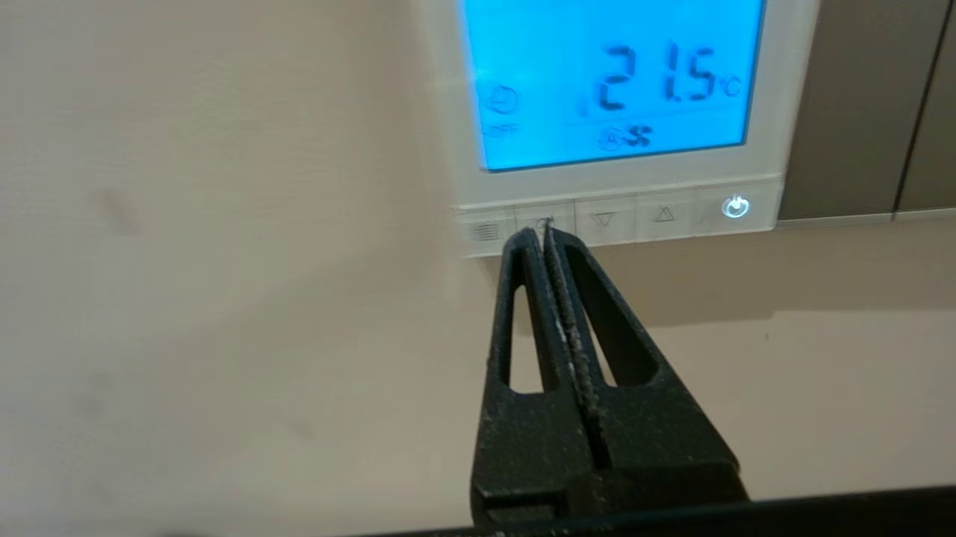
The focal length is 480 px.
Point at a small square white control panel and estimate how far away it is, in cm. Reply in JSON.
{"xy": [619, 183], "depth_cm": 11.9}
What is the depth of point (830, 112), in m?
0.11
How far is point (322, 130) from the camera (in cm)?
13.2
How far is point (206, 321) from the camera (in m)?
0.17
